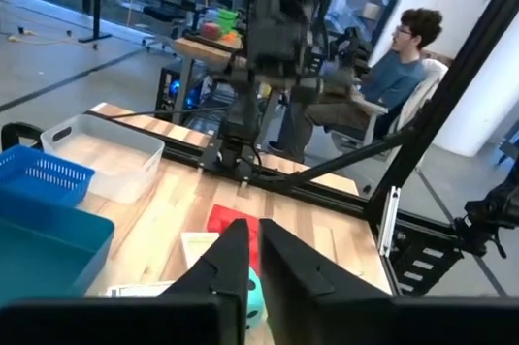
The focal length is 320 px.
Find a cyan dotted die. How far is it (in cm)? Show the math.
Pixel: (255, 309)
Edges: (254, 326), (256, 275)
Span in pixels = √((256 − 254)² + (326 − 275)²) = 51 px
Real span ≈ 6.4 cm
Distance from the camera = focal length × real span ÷ span in pixels = 320 × 6.4 ÷ 51 = 40.2 cm
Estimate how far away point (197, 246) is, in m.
0.518
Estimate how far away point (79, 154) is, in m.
0.667
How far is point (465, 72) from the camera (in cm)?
54.5
